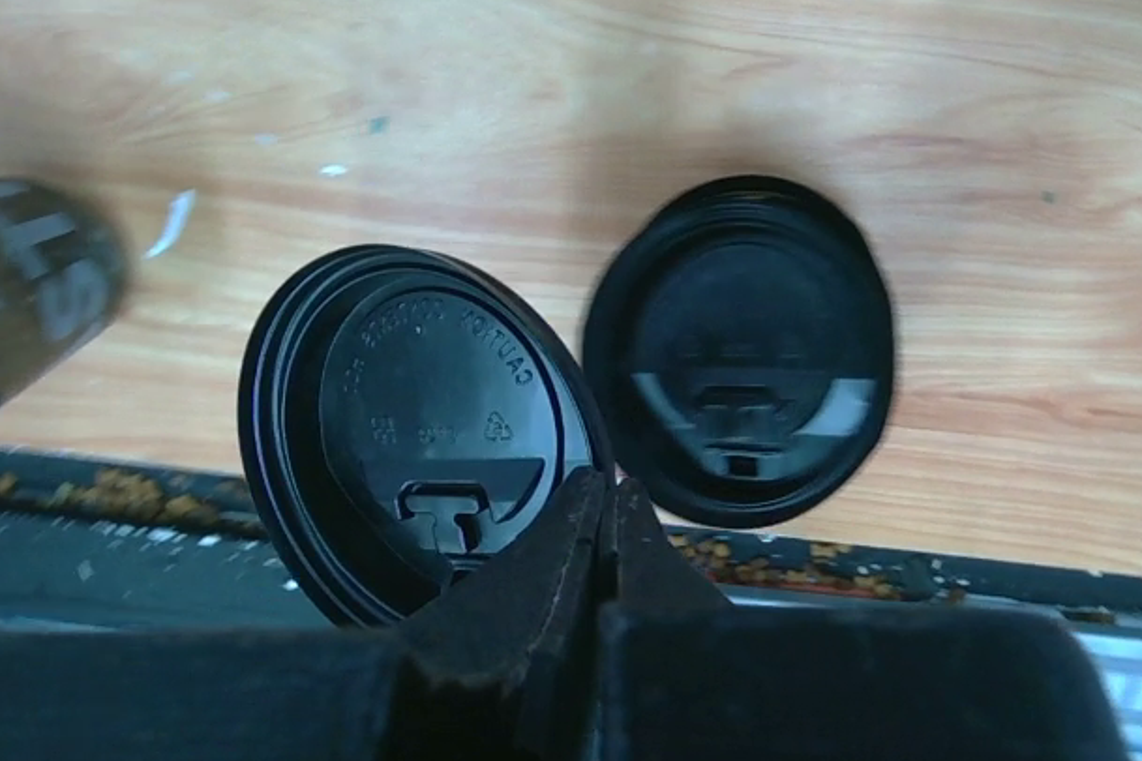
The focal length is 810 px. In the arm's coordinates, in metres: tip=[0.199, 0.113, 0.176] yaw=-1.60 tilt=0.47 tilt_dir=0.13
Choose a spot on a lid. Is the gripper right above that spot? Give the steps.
Lid: at (741, 312)
Where the gripper would land: (647, 316)
Error right in the image ~ 0.027 m
Error up in the image ~ 0.003 m
Image right, in the arm's axes = (cos(yaw), sin(yaw)) = (cos(-1.60), sin(-1.60)) = (-0.029, -1.000)
Image up, in the arm's axes = (-sin(yaw), cos(yaw)) = (1.000, -0.029)
Move = error right * image right + error up * image up = 0.027 * (-0.029, -1.000) + 0.003 * (1.000, -0.029) = (0.002, -0.027) m
New position = tip + move = (0.199, 0.113) + (0.002, -0.027) = (0.201, 0.086) m
Distance to move = sqrt(0.002**2 + (-0.027)**2) = 0.027 m
Lined up (within 0.02 m)? 0.027 >= 0.02, so no
